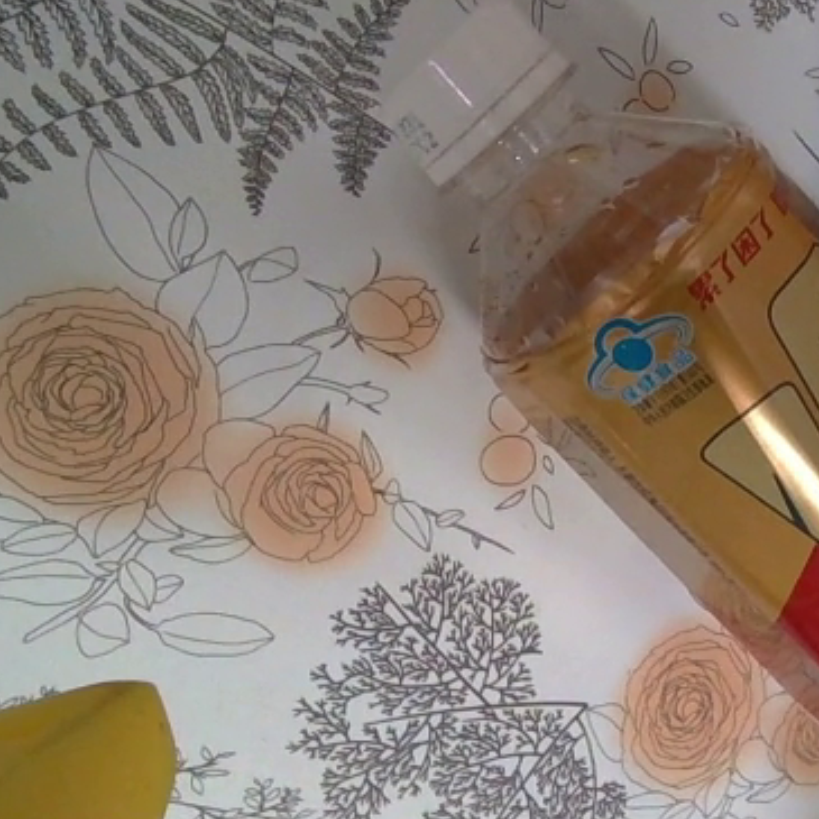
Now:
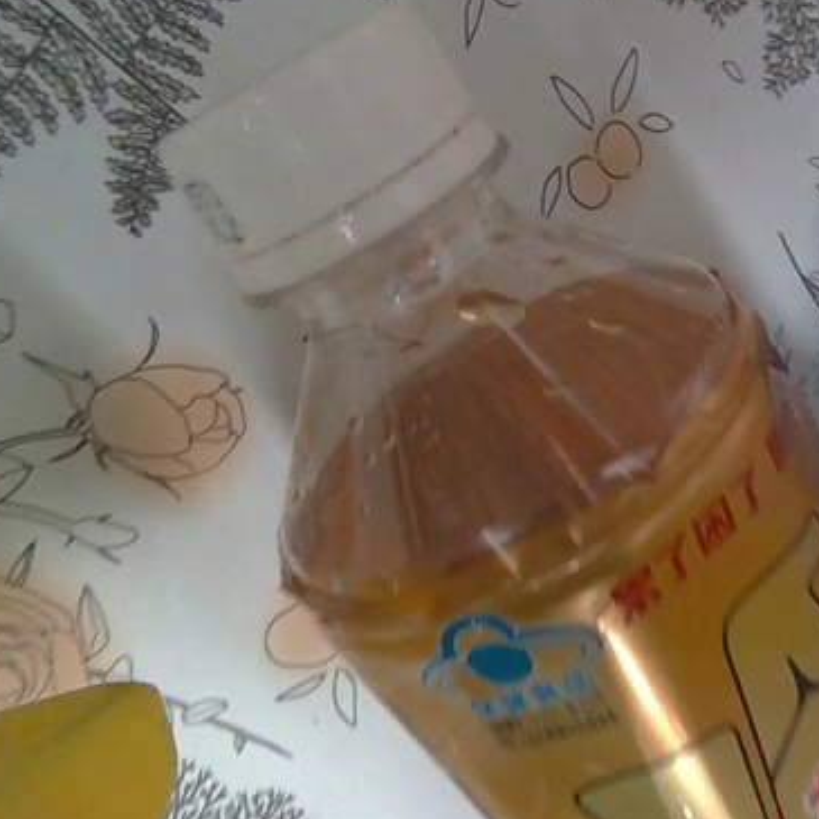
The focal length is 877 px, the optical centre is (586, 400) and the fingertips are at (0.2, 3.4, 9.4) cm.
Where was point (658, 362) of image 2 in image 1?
[692, 164]
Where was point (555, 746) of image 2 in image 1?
[678, 412]
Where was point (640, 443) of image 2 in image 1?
[689, 205]
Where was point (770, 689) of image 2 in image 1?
[813, 360]
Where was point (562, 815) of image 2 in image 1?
[695, 475]
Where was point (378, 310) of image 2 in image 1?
[517, 175]
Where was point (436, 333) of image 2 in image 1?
[554, 175]
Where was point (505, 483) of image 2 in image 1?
[613, 244]
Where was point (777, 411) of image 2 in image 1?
[778, 185]
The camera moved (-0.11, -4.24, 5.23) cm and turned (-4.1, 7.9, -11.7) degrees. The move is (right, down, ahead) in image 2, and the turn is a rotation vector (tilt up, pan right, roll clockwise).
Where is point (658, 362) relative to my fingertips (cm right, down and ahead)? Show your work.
Match in image 1: (692, 164)
Lens distortion: small
With the camera's turn undone = (692, 164) rotated by (4.1, -7.9, 11.7) degrees = (625, 113)
Parallax in y = 113 - 362 = -249 px
Pixels from centre = 113 - 400 = -287 px
Depth = (focal length · move down - pixels from centre · move ahead) / parallax = (877 · (-4.24) - (-287) · 5.23) / (-249) = (-3718.48 - (-1501.01)) / (-249) = -2217.47 / (-249) = 8.9 cm
Right of the camera = (x - centre x) · depth / focal length = (658 - 586) · 8.9 / 877 = 0.7 cm
Down from the camera = (y - centre y) · depth / focal length = (362 - 400) · 8.9 / 877 = -0.4 cm
From the fingertips = (right, down, depth) - fingertips = (0.7, -0.4, 8.9) - (0.2, 3.4, 9.4) = (0.5, -3.8, -0.5) cm
Between the fingers? no
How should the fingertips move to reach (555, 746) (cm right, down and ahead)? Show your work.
Match in image 1: (678, 412)
Lens distortion: small
With the camera's turn undone = (678, 412) rotated by (4.1, -7.9, 11.7) degrees = (560, 356)
Parallax in y = 356 - 746 = -390 px
Pixels from centre = 356 - 400 = -44 px
Depth = (focal length · move down - pixels from centre · move ahead) / parallax = (877 · (-4.24) - (-44) · 5.23) / (-390) = (-3718.48 - (-230.12)) / (-390) = -3488.36 / (-390) = 8.9 cm
Right of the camera = (x - centre x) · depth / focal length = (555 - 586) · 8.9 / 877 = -0.3 cm
Down from the camera = (y - centre y) · depth / focal length = (746 - 400) · 8.9 / 877 = 3.5 cm
From the fingertips = (right, down, depth) - fingertips = (-0.3, 3.5, 8.9) - (0.2, 3.4, 9.4) = (-0.5, 0.1, -0.5) cm
Between the fingers? yes
